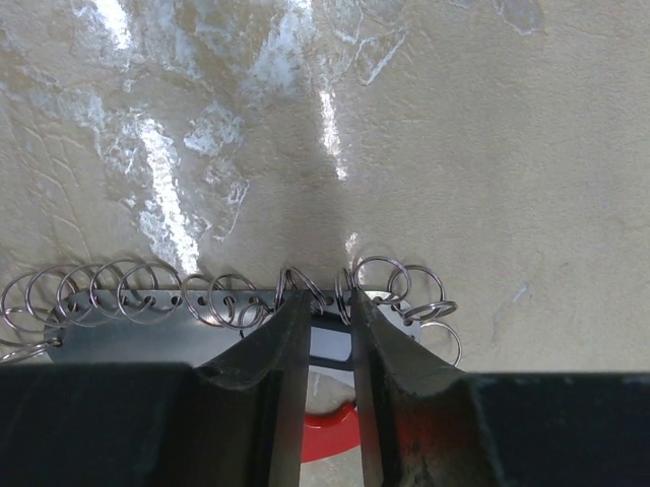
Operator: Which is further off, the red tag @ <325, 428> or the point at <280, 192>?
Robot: It's the red tag @ <325, 428>.
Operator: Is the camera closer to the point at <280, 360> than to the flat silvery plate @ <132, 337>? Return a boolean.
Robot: true
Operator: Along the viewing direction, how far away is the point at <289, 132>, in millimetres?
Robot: About 146 millimetres.
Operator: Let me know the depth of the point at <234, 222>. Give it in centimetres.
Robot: It's 15.3 centimetres away.
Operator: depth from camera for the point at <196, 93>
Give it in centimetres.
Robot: Maybe 13.8 centimetres.
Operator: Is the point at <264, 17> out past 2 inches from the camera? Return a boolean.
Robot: true
